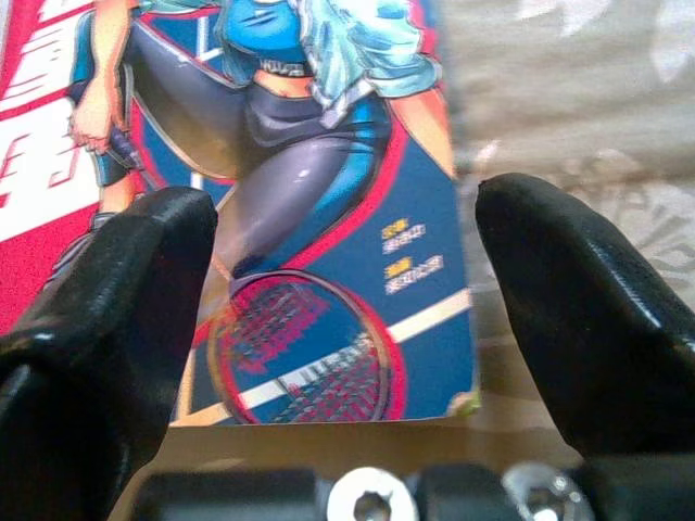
What's farther from the viewpoint: the point at (164, 203) or the point at (629, 123)?
=> the point at (629, 123)
is the point at (517, 414) further away than 250 millimetres from cam
True or false?
=> false
How far does the point at (149, 24) sit from the point at (413, 308)? No need to be exact. Write numbers in words.
=> one hundred twenty-three millimetres
From where this photo was taken, how far away is the point at (149, 24)? No need to be exact. Write numbers in words.
=> one hundred thirty-nine millimetres
Estimate depth: the point at (579, 281). No need to be exact. Write numbers in words.
=> sixty-three millimetres
